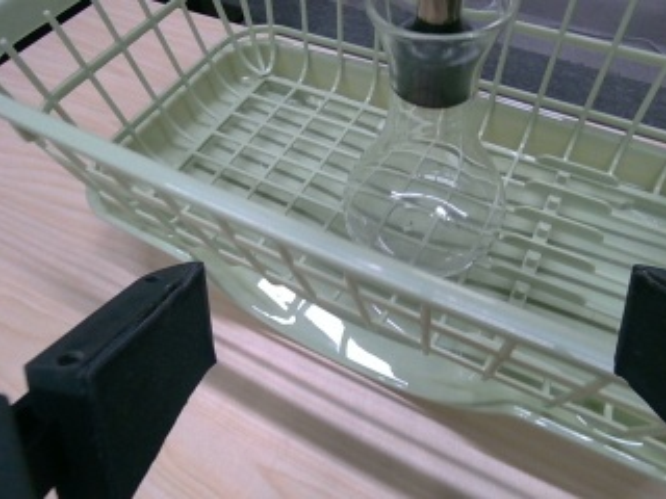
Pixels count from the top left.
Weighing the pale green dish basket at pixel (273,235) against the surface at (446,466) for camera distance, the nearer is the pale green dish basket at pixel (273,235).
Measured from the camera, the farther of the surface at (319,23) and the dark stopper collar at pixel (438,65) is the surface at (319,23).
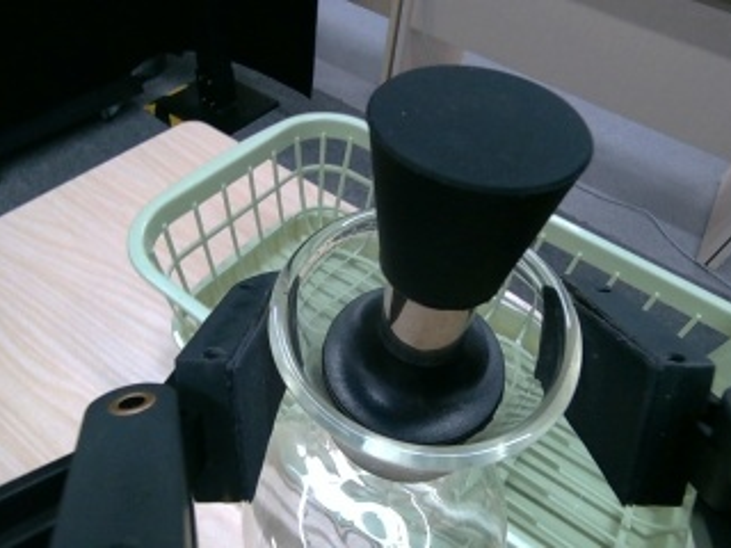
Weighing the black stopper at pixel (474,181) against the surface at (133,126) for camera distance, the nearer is the black stopper at pixel (474,181).
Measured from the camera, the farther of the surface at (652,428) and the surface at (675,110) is the surface at (675,110).
